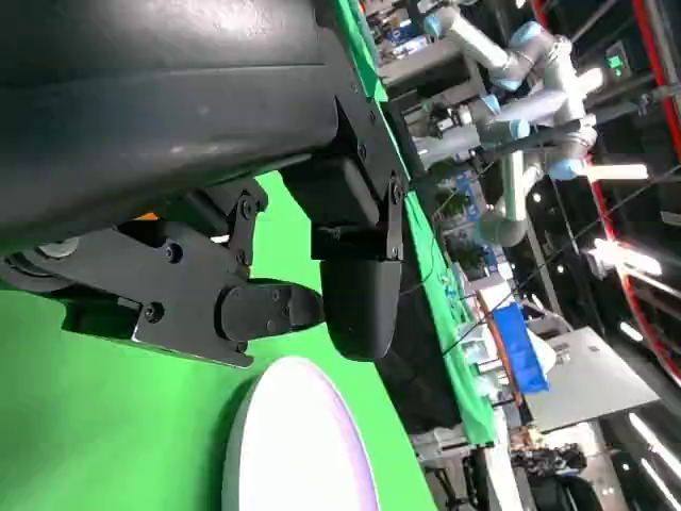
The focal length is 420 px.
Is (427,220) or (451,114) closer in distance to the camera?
(427,220)

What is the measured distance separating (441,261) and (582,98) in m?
1.050

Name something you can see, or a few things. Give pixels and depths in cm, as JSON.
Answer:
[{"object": "plate", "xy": [299, 448], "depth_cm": 31.5}]

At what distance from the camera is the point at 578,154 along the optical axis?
5.437ft

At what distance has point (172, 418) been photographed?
0.216 metres

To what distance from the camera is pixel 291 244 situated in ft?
1.549

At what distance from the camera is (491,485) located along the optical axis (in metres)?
1.168

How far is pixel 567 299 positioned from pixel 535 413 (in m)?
5.185

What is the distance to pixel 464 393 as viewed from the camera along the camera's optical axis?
3.352ft

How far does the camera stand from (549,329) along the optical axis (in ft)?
18.291

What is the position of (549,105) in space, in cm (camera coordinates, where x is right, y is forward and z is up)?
(81.0, 165.7, 60.6)

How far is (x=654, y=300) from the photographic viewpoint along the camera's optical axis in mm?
5154

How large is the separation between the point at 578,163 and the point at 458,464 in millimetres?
3183

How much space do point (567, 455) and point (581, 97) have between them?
466.8 cm

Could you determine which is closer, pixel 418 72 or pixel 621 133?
pixel 621 133

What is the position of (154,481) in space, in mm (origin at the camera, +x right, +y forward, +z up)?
(-88, 191, -104)

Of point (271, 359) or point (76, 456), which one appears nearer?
point (76, 456)

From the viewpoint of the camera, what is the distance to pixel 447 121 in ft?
5.362
